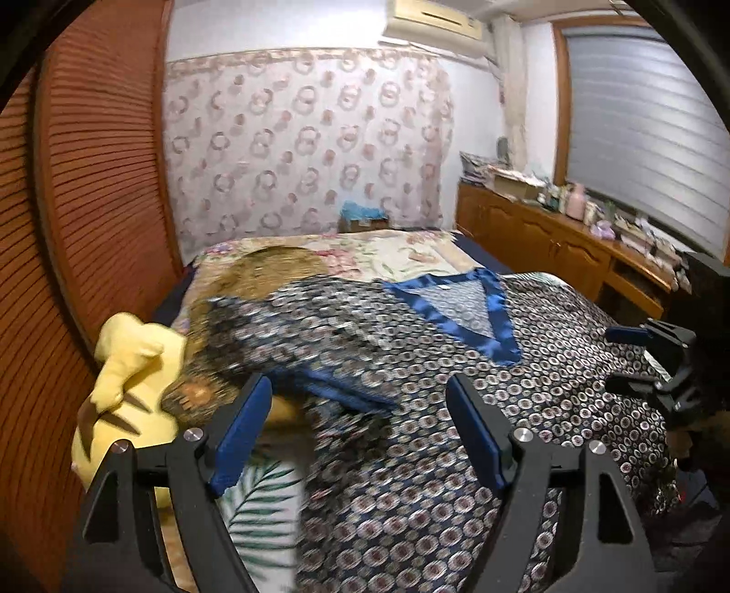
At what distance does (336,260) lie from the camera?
3.951 ft

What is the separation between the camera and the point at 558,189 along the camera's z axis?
147.1cm

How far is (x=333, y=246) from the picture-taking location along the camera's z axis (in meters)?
1.34

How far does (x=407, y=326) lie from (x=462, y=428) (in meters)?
0.28

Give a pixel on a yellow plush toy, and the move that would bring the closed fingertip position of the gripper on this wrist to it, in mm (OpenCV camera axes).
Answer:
(128, 379), offset (-387, 88, 214)

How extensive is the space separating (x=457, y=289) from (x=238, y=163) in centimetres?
185.4

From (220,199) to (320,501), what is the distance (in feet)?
6.83

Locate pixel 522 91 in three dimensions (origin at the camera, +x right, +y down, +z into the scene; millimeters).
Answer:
(1288, -1691, 1432)

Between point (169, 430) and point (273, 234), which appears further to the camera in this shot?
point (273, 234)

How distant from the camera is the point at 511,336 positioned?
0.36 metres

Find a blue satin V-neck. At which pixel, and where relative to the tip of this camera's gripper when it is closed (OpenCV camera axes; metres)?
(493, 329), offset (0.194, -0.002, 0.240)

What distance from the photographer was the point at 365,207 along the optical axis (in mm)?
2067

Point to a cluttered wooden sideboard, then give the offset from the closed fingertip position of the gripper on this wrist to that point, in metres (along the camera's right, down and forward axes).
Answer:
(548, 237), offset (1.129, -0.443, 1.232)

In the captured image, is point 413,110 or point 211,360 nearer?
point 211,360

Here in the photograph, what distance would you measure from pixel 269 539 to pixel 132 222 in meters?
0.95

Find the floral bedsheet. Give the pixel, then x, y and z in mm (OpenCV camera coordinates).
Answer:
(411,251), at (251, -261, 1306)

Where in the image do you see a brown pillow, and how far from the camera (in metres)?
(274, 269), 0.378 metres

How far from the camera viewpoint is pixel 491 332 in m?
0.36

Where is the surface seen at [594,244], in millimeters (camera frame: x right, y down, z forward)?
(1230, -324, 1055)

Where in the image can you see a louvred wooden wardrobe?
(91, 183)

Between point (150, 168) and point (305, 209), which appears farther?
point (305, 209)

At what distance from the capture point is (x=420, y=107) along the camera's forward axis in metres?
1.72

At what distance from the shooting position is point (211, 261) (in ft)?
3.67
